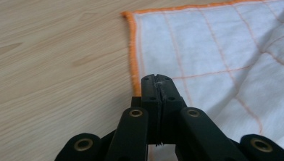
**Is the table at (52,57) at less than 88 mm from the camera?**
Nope.

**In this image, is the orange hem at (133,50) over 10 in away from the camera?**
Nope.

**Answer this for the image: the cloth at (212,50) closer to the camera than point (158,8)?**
Yep.

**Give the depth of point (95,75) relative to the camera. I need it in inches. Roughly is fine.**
The camera is 6 in from point (95,75).

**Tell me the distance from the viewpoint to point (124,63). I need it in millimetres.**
Point (124,63) sits about 152 mm away.

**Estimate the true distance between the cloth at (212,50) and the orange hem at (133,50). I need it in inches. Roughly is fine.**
My estimate is 3 in.

